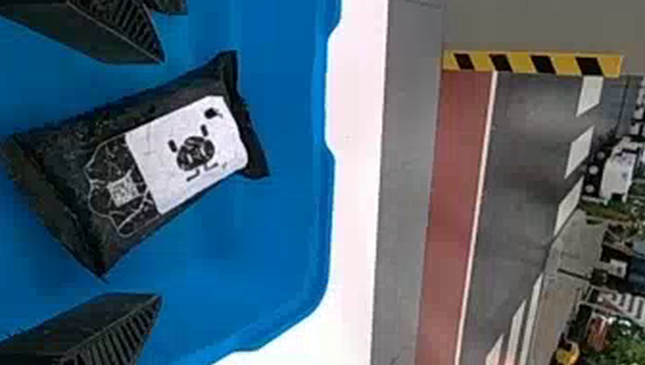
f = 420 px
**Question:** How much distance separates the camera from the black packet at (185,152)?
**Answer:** It's 0.8 ft away.

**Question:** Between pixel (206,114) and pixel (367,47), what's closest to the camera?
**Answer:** Pixel (206,114) is nearer.

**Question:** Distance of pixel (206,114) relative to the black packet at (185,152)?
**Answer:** Around 0.1 ft, point to point.

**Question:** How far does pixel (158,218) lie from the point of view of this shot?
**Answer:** Roughly 0.8 ft.

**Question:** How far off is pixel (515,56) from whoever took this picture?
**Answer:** I'd estimate 6.6 ft.

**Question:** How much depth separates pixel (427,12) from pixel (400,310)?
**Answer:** Approximately 1.5 ft.

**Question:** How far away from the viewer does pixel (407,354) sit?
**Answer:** Depth: 8.9 ft.

